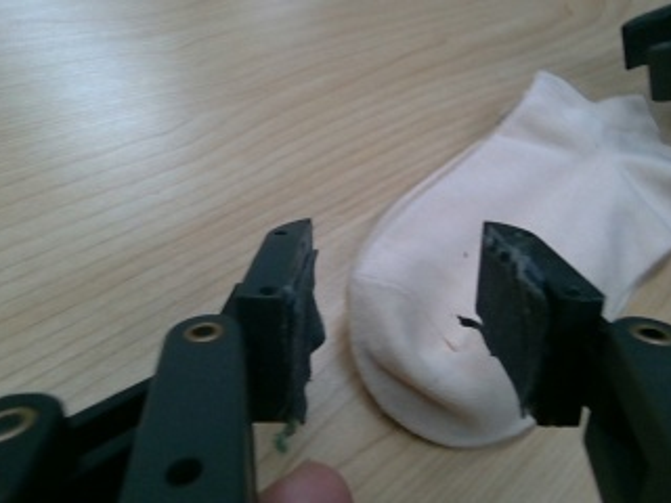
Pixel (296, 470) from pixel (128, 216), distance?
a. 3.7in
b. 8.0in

a.

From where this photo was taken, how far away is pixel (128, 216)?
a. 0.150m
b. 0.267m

a.

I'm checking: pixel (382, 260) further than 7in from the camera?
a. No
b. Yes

a.

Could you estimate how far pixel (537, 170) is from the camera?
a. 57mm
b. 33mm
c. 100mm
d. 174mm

d.

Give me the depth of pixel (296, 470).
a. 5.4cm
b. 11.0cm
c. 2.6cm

b.

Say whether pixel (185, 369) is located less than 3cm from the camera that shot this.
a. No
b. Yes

a.

